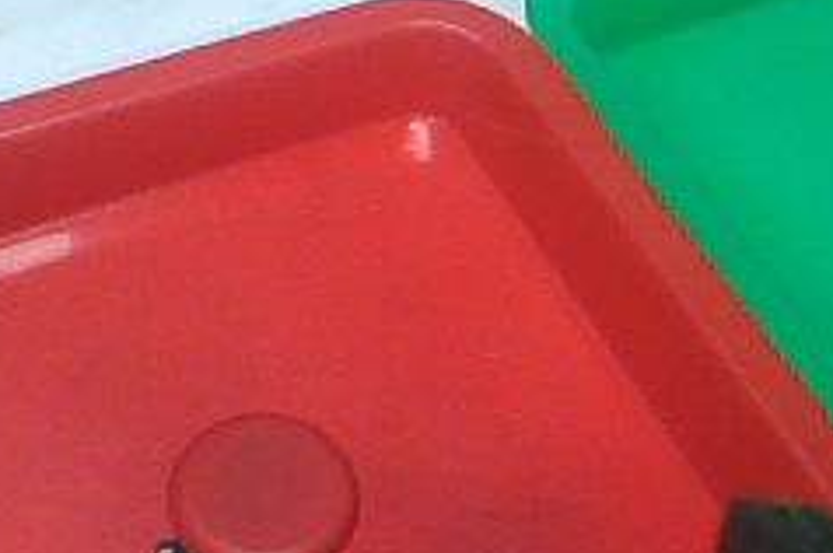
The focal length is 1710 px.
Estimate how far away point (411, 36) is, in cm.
50.0
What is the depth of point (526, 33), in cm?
50.2
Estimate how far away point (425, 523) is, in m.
0.424
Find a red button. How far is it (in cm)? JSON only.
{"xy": [264, 491], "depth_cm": 34.0}
